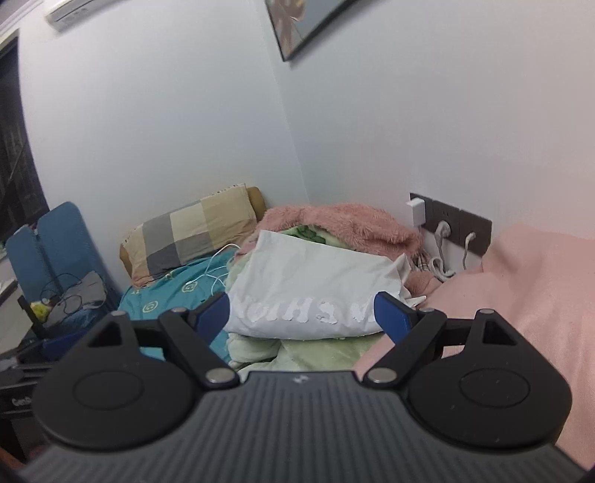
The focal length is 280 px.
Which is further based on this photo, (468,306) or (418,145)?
(418,145)

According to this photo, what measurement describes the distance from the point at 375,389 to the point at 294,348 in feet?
1.094

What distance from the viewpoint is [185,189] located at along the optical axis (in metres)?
1.362

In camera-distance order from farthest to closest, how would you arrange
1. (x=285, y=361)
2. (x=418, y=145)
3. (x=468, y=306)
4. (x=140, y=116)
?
1. (x=140, y=116)
2. (x=418, y=145)
3. (x=285, y=361)
4. (x=468, y=306)

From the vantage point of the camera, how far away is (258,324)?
0.366 meters

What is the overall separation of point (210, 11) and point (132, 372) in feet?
5.516

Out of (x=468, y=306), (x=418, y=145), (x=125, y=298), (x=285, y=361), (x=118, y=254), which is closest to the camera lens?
(x=468, y=306)

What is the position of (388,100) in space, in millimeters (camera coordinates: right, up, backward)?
(204, 310, -582)

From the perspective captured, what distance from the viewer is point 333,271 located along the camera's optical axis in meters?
0.426

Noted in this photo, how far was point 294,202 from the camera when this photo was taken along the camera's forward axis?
5.125 feet

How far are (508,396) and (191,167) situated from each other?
1.491 meters

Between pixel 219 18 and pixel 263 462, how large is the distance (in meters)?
1.676

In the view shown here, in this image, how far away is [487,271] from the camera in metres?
0.273

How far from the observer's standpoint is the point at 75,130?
1.064 meters

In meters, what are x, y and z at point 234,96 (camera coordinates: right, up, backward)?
(-0.355, 0.707, -1.303)

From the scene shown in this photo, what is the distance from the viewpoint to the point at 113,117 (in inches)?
44.47

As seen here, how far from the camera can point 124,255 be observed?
122.4 cm

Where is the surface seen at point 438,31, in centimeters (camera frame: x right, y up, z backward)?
(24.0, 35.2, -34.6)

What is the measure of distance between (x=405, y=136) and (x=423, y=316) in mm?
583

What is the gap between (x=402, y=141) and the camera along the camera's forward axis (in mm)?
601

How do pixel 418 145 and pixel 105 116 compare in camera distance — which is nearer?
pixel 418 145

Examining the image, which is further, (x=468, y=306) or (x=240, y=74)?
(x=240, y=74)

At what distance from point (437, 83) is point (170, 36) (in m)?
1.395
